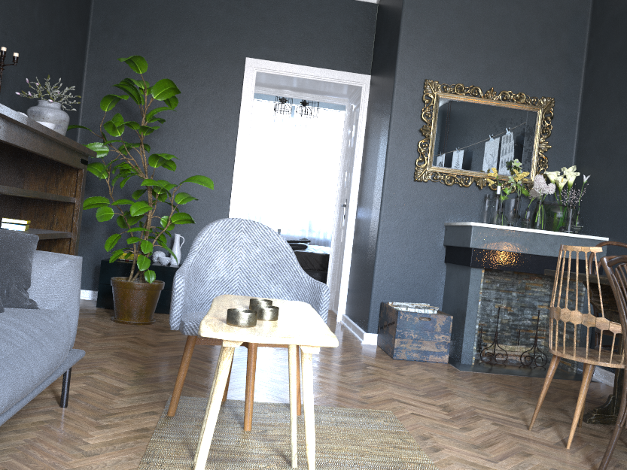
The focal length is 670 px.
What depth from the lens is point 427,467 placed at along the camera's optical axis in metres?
2.32

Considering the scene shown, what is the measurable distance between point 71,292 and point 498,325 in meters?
3.46

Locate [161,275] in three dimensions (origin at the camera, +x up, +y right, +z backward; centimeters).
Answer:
(-33, -122, -544)

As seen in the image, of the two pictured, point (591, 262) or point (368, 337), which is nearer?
point (591, 262)

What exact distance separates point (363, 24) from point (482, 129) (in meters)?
1.76

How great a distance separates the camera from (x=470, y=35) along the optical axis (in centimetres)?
506

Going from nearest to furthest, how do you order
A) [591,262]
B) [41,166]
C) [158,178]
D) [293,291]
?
[293,291]
[591,262]
[41,166]
[158,178]

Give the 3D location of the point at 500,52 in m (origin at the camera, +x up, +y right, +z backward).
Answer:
(1.41, 1.43, -5.08)

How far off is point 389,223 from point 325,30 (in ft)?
6.98

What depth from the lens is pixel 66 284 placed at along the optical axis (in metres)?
2.52

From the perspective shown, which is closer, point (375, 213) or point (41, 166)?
point (41, 166)

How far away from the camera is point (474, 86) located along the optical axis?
5065mm

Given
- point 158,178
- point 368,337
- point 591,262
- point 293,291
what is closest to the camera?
point 293,291

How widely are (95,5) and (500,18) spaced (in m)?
3.42

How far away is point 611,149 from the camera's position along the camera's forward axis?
4637 millimetres

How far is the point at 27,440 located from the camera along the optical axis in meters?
2.23

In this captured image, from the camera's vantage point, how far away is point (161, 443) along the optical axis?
90.9 inches

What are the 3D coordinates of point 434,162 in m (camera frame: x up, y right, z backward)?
(0.55, 0.92, -5.02)

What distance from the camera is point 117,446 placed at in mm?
2250

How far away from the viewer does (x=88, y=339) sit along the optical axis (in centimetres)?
406

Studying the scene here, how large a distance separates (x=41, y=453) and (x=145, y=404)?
2.20 ft

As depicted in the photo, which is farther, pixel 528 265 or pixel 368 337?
pixel 368 337

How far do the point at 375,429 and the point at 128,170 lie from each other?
300 cm
